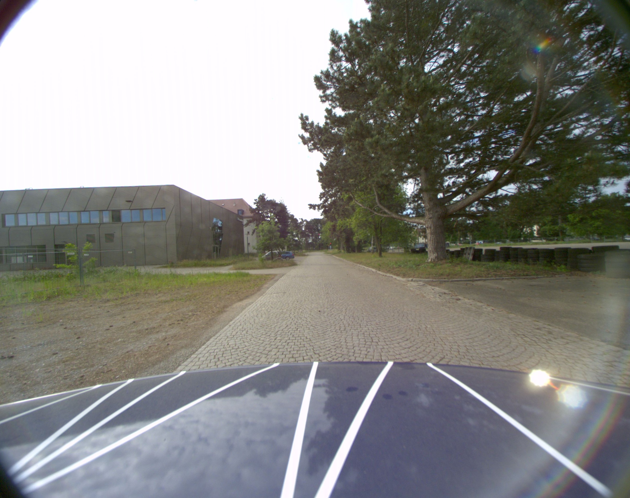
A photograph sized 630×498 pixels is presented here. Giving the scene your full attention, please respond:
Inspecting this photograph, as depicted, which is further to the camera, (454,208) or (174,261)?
(174,261)

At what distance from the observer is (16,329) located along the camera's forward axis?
5.23 m

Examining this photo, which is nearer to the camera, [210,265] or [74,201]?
[210,265]

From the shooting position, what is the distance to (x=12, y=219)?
28.6 meters

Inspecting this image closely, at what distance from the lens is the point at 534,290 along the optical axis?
7234 mm

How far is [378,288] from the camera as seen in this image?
9110mm

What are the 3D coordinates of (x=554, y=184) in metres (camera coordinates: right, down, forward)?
(7.32, -2.06, 6.81)

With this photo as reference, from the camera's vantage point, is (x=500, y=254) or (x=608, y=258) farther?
(x=500, y=254)

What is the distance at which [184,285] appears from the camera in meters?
11.3

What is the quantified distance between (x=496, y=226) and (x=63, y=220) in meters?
45.4

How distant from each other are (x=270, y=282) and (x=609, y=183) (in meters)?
11.5

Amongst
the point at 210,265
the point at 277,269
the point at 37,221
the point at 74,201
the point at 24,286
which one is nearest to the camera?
the point at 24,286

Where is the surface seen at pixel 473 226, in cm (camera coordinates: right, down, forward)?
(1150, -178, 1618)

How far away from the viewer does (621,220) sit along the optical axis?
29.5ft

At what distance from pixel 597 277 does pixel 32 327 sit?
18.8m

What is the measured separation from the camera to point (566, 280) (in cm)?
887

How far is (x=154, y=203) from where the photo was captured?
2732 cm

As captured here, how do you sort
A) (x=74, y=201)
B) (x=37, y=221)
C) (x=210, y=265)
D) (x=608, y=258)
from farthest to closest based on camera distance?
(x=37, y=221) > (x=74, y=201) > (x=210, y=265) > (x=608, y=258)

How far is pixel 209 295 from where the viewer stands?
887cm

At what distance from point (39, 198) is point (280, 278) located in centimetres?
3582

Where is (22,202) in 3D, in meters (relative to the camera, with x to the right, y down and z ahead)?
(-36.19, -6.02, 27.23)

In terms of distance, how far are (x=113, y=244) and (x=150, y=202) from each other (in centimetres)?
695

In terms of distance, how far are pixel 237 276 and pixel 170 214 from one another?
64.4 feet
